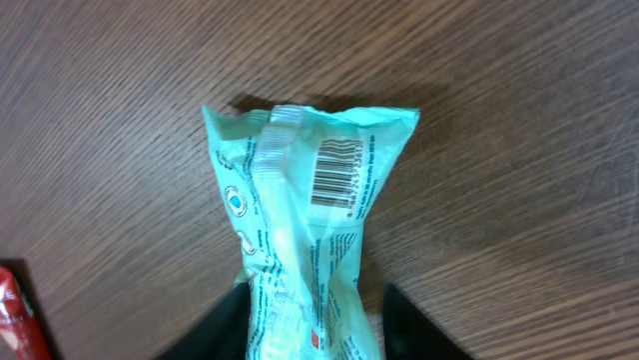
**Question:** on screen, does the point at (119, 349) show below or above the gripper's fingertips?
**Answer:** below

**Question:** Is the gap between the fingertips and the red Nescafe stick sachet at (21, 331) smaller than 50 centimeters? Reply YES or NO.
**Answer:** YES

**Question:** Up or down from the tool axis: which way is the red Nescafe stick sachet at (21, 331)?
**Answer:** down

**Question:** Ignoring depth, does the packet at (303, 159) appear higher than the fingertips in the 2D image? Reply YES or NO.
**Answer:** YES

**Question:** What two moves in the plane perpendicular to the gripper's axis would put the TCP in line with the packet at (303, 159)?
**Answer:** left 0.004 meters; up 0.037 meters

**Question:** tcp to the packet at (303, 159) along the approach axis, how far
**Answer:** 0.016 meters

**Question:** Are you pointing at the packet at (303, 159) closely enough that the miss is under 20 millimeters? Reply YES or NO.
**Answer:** NO

